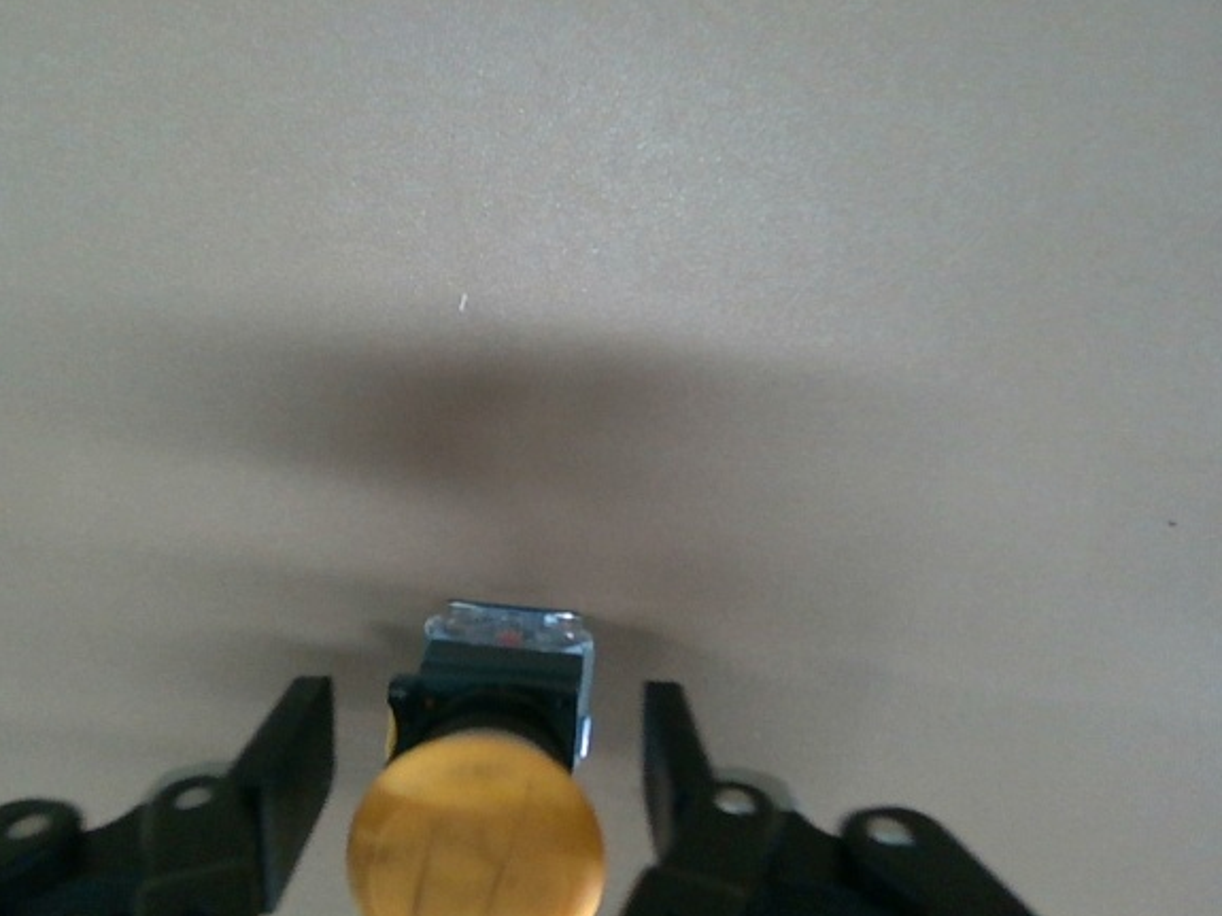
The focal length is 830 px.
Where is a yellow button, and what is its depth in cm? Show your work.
Location: (472, 836)
Endpoints: (351, 832), (600, 832)
Size in the image = 600 − 351 = 249 px
Physical size ≈ 3.8 cm
Distance = focal length × physical size / size in the image = 830 × 3.8 / 249 = 12.7 cm
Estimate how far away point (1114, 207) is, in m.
0.179
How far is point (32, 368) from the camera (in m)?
0.186
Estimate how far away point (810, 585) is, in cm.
19.2
